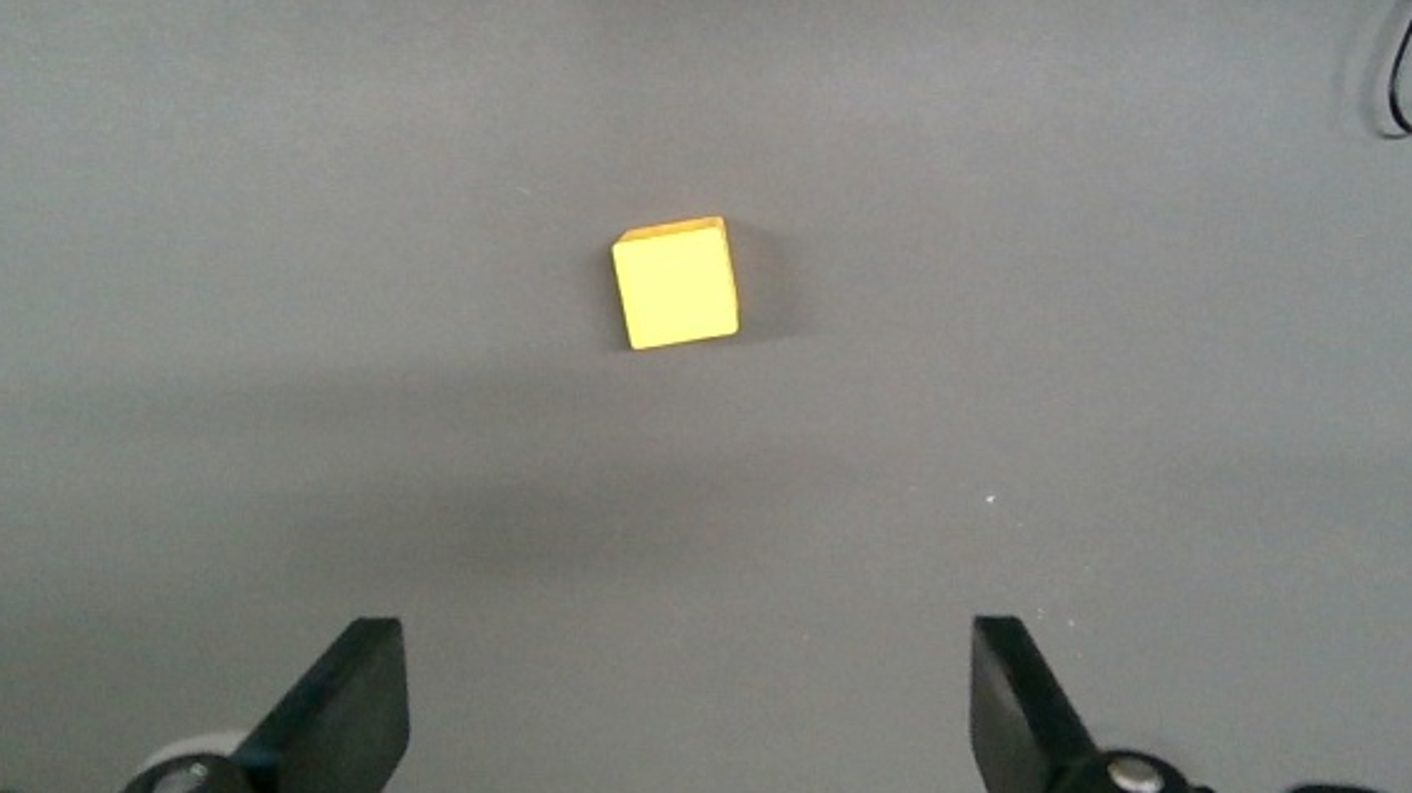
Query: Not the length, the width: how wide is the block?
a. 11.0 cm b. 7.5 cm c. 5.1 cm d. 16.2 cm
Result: c.
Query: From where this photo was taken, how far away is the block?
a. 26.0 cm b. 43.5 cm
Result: b.
